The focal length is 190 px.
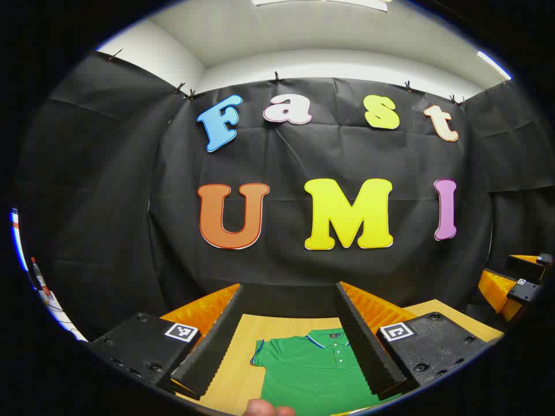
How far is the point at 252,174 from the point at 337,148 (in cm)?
36.4

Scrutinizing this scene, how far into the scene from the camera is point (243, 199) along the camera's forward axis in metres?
0.717

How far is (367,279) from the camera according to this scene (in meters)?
0.603

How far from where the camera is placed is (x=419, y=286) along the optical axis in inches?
21.14

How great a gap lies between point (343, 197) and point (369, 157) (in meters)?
0.237

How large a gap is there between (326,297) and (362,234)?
0.309 metres

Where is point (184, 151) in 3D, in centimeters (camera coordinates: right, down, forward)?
(-45.1, -30.5, 77.0)

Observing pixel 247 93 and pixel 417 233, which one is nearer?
pixel 417 233

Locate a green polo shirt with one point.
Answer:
(313, 370)

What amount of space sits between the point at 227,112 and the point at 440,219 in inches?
45.13

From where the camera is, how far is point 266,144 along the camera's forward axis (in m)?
0.737

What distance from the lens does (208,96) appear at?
0.860 metres

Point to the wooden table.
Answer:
[235,381]

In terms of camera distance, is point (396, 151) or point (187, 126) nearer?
point (396, 151)

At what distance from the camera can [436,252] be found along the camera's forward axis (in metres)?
0.529

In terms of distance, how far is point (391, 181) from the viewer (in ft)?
2.098

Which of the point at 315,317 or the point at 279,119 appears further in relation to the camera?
the point at 279,119

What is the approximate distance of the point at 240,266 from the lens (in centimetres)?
67.3

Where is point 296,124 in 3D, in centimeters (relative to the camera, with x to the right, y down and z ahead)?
(7.7, -41.6, 73.2)
